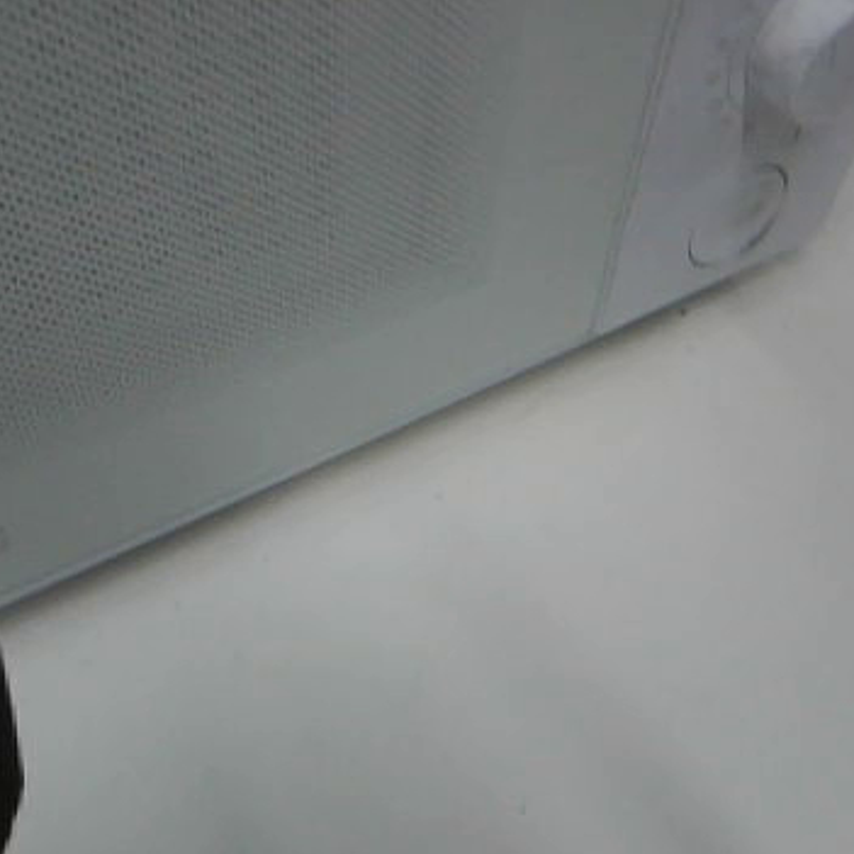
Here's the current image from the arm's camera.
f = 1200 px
Given the gripper's current pointing direction, how far ahead of the fingertips is the microwave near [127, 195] (mm)? No need to be exact. Just the number. -> 127
Tell me which way, left or right, the TCP should go for the microwave. -> left
